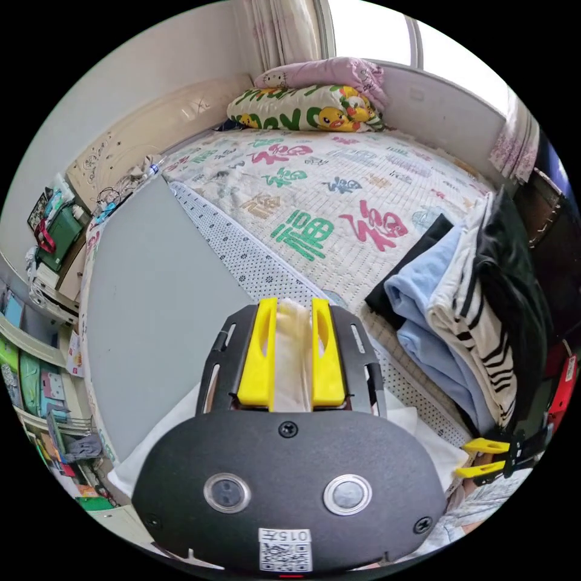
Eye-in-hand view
Input: Distance of pixel (425, 396) from camera < 110 millimeters?
1) No
2) Yes
Output: 1)
Input: What's the straight distance from pixel (356, 163) over to pixel (425, 396)?
1) 400 millimeters
2) 738 millimeters
Output: 2)
Input: How far is pixel (383, 253) from me, looking through this camera?
1) 940 millimeters
2) 546 millimeters
3) 318 millimeters
4) 1617 millimeters
Output: 3)
Input: Which of these two is further from the camera: pixel (401, 190), pixel (356, 163)?
1) pixel (401, 190)
2) pixel (356, 163)
Output: 2)
Input: Tell me which of pixel (180, 272) and pixel (347, 167) is more distant from the lens.
1) pixel (347, 167)
2) pixel (180, 272)
Output: 1)
Input: Depth reading at pixel (414, 201)?
1) 821 millimeters
2) 386 millimeters
3) 265 millimeters
4) 563 millimeters
Output: 2)
Input: Can you estimate how far pixel (414, 201) is from pixel (383, 253)?
1) 532 millimeters
2) 276 millimeters
Output: 2)
